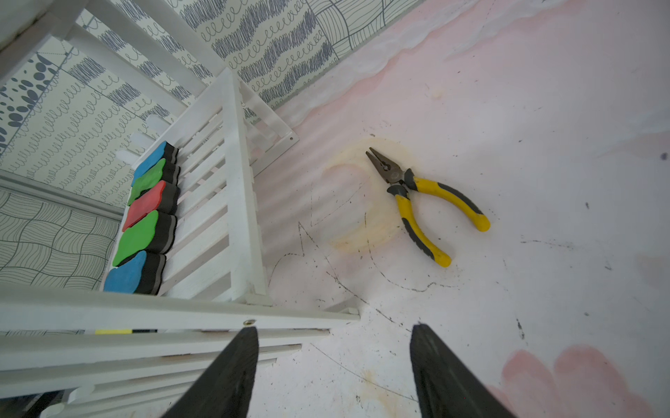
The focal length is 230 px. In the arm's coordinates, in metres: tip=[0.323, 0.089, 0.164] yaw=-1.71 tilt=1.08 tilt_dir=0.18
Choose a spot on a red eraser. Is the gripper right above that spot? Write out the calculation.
Red eraser: at (159, 199)
Where the gripper would land: (419, 345)
Error right in the picture ≈ -0.207 m
Error up in the picture ≈ 0.121 m
Picture right, in the arm's axes = (cos(yaw), sin(yaw)) = (cos(-1.71), sin(-1.71)) = (-0.139, -0.990)
Picture up, in the arm's axes = (-sin(yaw), cos(yaw)) = (0.990, -0.139)
Move = error right × picture right + error up × picture up = -0.207 × (-0.139, -0.990) + 0.121 × (0.990, -0.139) = (0.149, 0.188) m
Goal = tip + move = (0.323, 0.089) + (0.149, 0.188) = (0.472, 0.277) m
Distance to move = √(0.149² + 0.188²) = 0.240 m
Lined up (within 0.02 m)? 0.240 ≥ 0.02, so no
